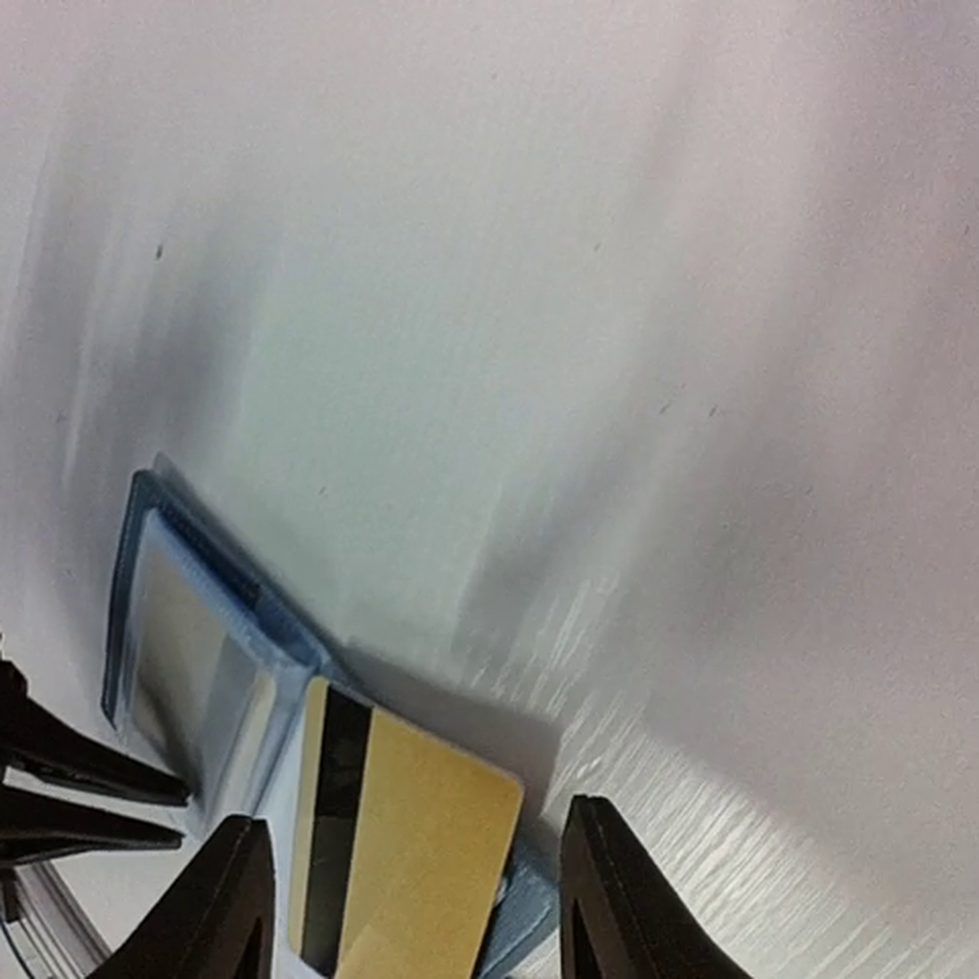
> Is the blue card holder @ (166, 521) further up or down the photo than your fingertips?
up
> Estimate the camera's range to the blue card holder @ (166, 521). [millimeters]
183
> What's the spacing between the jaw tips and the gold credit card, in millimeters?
41
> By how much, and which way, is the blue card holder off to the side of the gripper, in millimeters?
left by 63
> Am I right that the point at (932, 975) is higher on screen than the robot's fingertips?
no
